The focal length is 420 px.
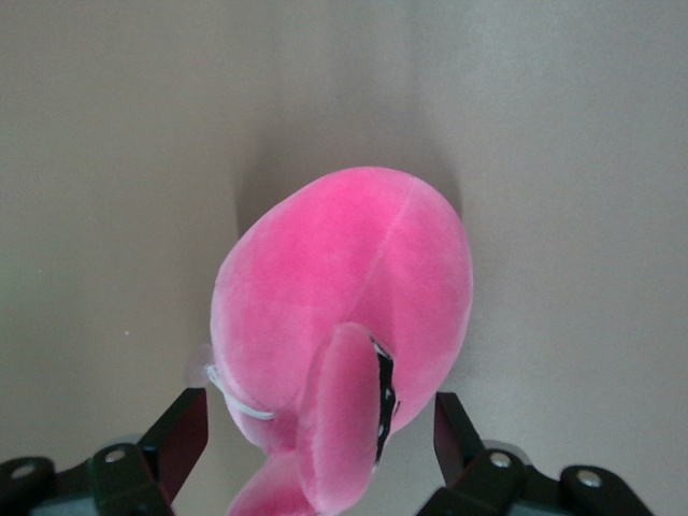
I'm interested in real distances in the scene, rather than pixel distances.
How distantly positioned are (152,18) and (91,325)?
0.829 feet

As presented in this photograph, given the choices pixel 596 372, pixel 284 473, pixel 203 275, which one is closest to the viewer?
pixel 284 473

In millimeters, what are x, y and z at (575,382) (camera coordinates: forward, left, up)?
(272, -151, -79)

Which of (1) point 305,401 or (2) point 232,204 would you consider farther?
(2) point 232,204

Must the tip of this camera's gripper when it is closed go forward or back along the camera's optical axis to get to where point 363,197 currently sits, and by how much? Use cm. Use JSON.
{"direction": "forward", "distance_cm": 2.5}

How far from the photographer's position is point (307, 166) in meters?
0.272

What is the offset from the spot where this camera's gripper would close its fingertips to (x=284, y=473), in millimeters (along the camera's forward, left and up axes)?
(4, 15, -24)

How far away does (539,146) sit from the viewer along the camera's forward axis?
236mm

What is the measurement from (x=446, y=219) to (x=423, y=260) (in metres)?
0.028

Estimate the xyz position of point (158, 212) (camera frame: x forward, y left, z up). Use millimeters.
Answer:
(311, 141, 38)

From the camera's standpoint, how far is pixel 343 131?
0.260 m

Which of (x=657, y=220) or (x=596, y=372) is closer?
(x=657, y=220)

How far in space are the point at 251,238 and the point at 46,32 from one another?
23.8 centimetres

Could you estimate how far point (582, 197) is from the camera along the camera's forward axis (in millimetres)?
238

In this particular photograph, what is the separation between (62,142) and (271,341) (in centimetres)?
26.1

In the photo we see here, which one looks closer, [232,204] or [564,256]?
[564,256]

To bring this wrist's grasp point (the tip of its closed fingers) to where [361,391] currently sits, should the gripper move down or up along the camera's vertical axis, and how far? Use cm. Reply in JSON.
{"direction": "up", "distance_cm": 2.0}

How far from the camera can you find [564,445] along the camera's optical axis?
288 mm

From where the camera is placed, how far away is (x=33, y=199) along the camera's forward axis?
33.5 centimetres

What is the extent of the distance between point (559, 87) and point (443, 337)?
5.97 inches

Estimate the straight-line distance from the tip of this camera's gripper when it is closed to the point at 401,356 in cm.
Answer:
4.2

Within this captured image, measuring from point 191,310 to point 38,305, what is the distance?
0.159m

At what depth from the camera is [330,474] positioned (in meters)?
0.132

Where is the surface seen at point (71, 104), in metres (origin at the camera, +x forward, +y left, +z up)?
(0.301, 0.201, 0.115)

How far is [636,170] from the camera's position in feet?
0.746

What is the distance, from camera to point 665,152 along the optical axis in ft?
0.727

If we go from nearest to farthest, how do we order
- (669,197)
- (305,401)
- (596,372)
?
(305,401) < (669,197) < (596,372)
